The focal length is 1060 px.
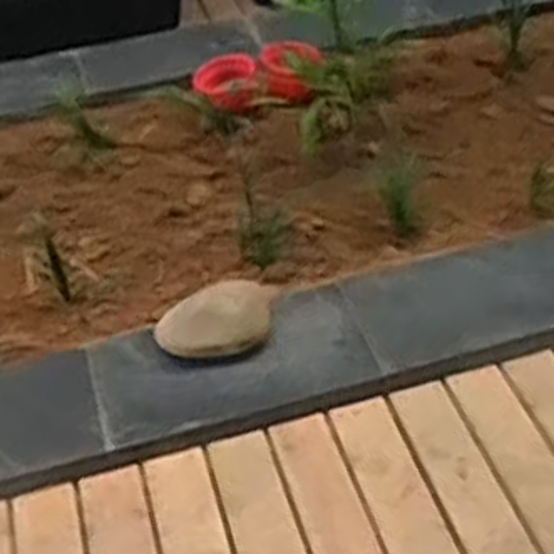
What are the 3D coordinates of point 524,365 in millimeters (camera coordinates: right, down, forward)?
(432, 154, 1810)

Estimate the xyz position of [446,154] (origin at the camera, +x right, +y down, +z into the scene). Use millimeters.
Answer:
(377, -270, 2351)

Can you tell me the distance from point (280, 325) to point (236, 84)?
2.747 ft

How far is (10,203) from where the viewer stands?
2.365 meters

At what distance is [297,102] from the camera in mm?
2428

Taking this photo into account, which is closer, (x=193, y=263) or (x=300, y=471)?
(x=300, y=471)

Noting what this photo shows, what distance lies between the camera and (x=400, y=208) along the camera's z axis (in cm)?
221.0

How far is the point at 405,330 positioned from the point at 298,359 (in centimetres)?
24.5

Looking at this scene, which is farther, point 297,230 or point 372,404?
point 297,230

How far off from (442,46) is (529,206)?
716 millimetres

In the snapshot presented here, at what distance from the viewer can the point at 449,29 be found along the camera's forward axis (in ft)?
9.183

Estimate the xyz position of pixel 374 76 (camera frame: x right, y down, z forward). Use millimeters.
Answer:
(230, -469, 2512)

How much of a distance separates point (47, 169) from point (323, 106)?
2.087ft

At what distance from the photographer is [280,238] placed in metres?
2.131

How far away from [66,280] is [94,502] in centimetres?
59.4

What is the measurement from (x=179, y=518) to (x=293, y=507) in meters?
0.179

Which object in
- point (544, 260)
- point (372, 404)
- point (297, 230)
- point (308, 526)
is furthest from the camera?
point (297, 230)

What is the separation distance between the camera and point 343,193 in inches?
88.73

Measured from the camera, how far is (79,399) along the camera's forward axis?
6.123 ft

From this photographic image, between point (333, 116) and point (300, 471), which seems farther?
point (333, 116)

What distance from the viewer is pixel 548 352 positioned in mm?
1833

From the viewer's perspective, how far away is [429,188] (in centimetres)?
226.7

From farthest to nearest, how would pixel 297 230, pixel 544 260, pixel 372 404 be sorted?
pixel 297 230 > pixel 544 260 > pixel 372 404
